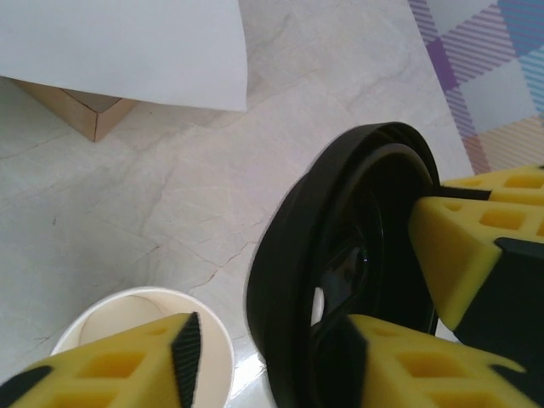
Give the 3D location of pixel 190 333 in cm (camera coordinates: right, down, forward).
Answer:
(-2.1, 3.5, 9.0)

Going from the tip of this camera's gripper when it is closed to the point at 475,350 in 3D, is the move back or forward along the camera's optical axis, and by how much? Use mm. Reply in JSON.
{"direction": "back", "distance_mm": 24}

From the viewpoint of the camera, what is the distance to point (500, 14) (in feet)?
1.585

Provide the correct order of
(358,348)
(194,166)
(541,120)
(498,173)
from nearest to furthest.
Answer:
1. (358,348)
2. (498,173)
3. (194,166)
4. (541,120)

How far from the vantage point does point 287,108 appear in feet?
1.179

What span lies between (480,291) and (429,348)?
0.028 meters

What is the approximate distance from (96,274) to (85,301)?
2.1 cm

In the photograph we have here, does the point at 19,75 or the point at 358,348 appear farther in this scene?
the point at 19,75

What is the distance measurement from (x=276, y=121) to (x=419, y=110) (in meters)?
0.246

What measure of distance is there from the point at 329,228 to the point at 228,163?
0.831 ft

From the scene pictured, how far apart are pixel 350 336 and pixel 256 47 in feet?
1.097

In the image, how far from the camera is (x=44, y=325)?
0.230 m

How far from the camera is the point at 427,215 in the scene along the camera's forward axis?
0.108 meters

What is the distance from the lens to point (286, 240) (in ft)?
0.241

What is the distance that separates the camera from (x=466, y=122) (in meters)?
0.572

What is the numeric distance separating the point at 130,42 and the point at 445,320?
0.816 feet

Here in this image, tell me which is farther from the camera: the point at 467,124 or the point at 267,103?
the point at 467,124

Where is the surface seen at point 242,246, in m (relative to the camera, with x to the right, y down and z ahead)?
(-0.023, 0.039, 0.312)

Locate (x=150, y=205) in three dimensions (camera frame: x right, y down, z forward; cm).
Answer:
(-9.6, 0.0, 27.6)

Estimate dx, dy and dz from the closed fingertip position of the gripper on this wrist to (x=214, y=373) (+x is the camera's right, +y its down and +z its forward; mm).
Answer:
(-30, 60, 94)

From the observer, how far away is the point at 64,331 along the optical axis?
0.235 metres

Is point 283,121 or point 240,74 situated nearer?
point 240,74

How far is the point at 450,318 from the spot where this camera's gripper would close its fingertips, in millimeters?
53

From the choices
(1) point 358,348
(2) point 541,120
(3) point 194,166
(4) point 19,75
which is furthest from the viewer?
(2) point 541,120

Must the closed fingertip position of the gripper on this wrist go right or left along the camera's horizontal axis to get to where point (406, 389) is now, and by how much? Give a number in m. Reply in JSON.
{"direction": "right", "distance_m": 0.023}

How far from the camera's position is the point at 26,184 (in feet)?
0.776

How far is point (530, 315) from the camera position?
3.13 inches
